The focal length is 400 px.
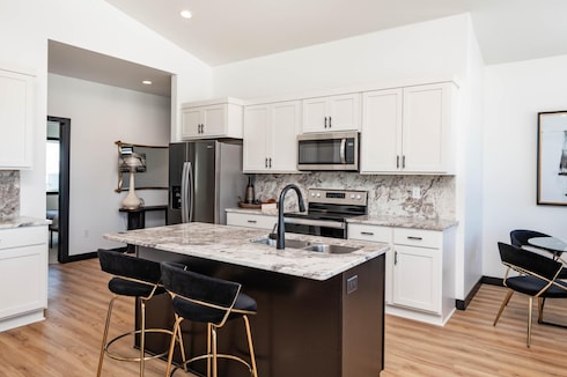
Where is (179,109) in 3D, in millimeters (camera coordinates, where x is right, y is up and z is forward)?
(-1409, 1081, 5517)

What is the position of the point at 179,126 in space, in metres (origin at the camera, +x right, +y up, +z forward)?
(-1.42, 0.85, 5.56)

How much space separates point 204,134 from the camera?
5263 mm

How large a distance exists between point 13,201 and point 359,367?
3576mm

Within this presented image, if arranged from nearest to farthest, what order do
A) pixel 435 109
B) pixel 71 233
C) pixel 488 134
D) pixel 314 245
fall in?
pixel 314 245 < pixel 435 109 < pixel 488 134 < pixel 71 233

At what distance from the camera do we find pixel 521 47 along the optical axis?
4271 mm

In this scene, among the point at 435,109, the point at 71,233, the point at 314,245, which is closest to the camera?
the point at 314,245

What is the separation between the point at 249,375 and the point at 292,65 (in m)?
3.88

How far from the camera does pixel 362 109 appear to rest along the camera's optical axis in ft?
13.6

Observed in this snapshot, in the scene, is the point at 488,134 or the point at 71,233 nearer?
the point at 488,134

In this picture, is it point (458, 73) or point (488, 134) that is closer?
point (458, 73)

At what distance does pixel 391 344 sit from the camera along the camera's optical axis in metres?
3.15

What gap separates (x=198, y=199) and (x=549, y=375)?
3.86 metres

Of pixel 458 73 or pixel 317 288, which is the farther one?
pixel 458 73

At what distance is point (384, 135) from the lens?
4033 millimetres

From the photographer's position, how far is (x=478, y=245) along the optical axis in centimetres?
471

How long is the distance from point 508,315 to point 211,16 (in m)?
4.43

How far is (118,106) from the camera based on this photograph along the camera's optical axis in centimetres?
646

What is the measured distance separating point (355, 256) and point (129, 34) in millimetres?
4180

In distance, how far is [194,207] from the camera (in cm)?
501

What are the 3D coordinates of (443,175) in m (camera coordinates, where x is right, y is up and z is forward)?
(1.59, 0.13, 3.91)

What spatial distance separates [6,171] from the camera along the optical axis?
12.8 feet

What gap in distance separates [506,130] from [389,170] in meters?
1.82
